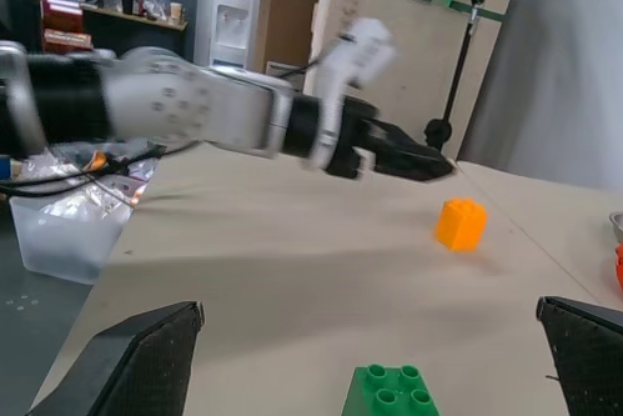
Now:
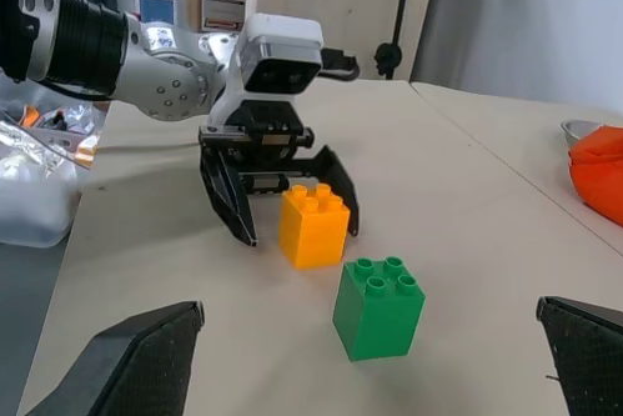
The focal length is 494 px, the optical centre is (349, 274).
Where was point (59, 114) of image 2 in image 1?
[124, 160]
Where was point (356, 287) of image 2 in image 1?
[364, 398]
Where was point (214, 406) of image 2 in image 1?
out of view
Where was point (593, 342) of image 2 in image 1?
on the gripper
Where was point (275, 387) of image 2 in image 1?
out of view
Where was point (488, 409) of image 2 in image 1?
out of view
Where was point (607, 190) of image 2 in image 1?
out of view
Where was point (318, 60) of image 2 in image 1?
moved
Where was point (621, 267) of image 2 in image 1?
out of view
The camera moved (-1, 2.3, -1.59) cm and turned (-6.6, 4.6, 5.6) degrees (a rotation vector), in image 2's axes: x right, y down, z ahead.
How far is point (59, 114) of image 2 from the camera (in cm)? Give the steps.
Match in image 1: (124, 160)
Lens distortion: small
With the camera's turn undone = (124, 160) rotated by (6.6, -4.6, -5.6) degrees = (52, 118)
Parallax in x = 52 - 59 = -7 px, too small to triangulate
Depth ≈ 158.5 cm
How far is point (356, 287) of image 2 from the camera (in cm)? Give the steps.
Match in image 1: (364, 398)
Lens distortion: small
With the camera's turn undone = (364, 398) rotated by (6.6, -4.6, -5.6) degrees = (333, 339)
Parallax in y = 339 - 287 = 52 px
Pixels from centre = 339 - 274 = 65 px
Depth = (focal length · move down - pixels from centre · move ahead) / parallax = (494 · 2.3 - 65 · (-1.59)) / 52 = (1136.2 - (-103.35)) / 52 = 1239.55 / 52 = 23.8 cm
